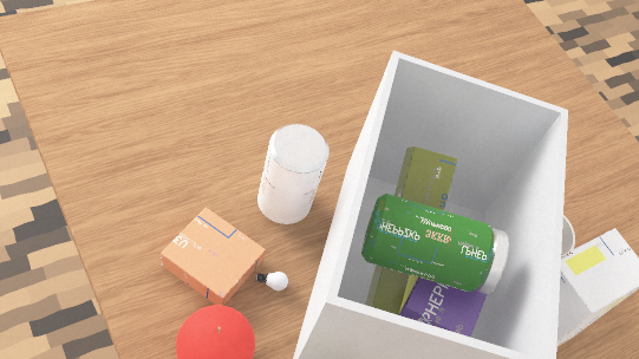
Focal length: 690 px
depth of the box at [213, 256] About 77.4 centimeters from the camera.
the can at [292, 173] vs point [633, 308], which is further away Point [633, 308] is more distant.
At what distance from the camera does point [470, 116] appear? Approximately 76.8 centimeters.
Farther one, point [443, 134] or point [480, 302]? Probably point [443, 134].
